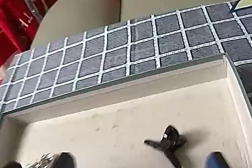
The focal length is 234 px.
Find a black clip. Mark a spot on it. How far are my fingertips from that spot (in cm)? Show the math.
Where the fingertips would meet: pixel (141, 161), depth ≈ 12.9 cm
Black clip: pixel (169, 144), depth ≈ 19.9 cm
Ahead = object depth − fingertip depth = 19.9 − 12.9 = 7.0 cm
Right of the fingertips ≈ 2.5 cm
Down from the fingertips ≈ 0.5 cm
Distance = √(ahead² + right² + down²) = √(7.0² + 2.5² + 0.5²) = 7.4 cm
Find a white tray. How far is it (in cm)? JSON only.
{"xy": [244, 100], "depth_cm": 17.8}
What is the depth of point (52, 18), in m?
0.586
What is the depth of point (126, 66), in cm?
29.8
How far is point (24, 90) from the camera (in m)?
0.353
